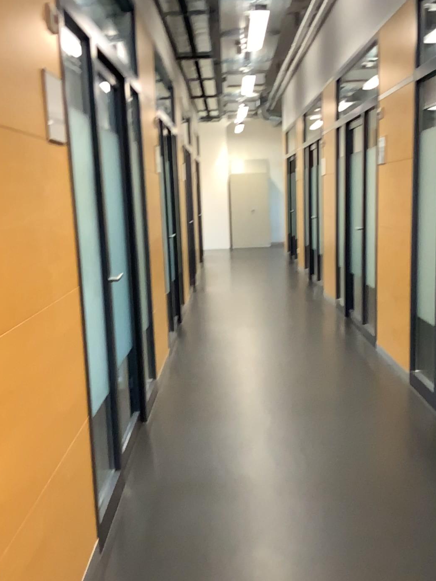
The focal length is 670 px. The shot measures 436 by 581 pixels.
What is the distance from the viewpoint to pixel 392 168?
4846 millimetres

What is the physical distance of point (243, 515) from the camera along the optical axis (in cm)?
289

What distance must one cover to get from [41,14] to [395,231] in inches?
130

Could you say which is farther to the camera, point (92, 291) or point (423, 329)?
point (423, 329)

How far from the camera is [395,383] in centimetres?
477

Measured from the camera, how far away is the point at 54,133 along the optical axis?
2213 millimetres

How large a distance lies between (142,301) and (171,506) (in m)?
1.74

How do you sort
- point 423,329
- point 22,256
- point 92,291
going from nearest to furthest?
point 22,256 < point 92,291 < point 423,329

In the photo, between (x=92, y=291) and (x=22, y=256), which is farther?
(x=92, y=291)

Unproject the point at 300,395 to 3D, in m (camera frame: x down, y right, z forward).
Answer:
(0.72, 0.56, 4.56)

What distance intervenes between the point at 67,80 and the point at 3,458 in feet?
5.43

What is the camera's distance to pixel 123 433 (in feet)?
12.4

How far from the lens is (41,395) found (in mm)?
1960

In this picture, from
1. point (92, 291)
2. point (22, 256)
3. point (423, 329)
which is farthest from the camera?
point (423, 329)

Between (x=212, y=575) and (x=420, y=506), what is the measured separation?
1.03 m

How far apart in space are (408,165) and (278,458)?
89.5 inches

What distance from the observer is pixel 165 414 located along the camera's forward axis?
429 cm

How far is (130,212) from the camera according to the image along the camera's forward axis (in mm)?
4258

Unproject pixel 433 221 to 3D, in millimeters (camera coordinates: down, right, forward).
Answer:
(-452, 1423, 4437)

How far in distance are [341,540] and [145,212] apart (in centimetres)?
277

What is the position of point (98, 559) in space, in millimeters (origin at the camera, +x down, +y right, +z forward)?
(1047, -464, 2584)

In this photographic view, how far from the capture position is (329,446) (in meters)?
3.64
